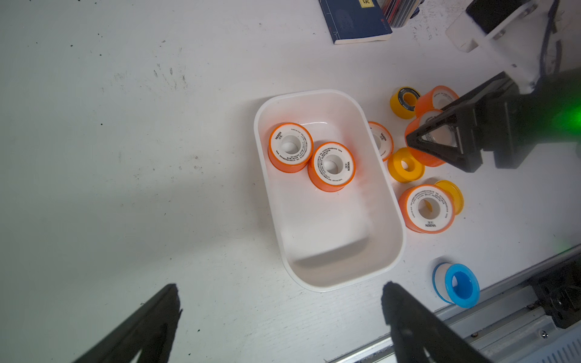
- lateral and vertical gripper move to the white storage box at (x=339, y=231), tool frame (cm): right: 8.0, then down: 11.8
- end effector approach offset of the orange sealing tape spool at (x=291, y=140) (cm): 25.5
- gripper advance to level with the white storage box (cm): 18.1
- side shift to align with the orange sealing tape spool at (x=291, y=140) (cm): right: 0.6
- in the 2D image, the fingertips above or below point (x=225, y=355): above
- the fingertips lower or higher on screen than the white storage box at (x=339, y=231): lower
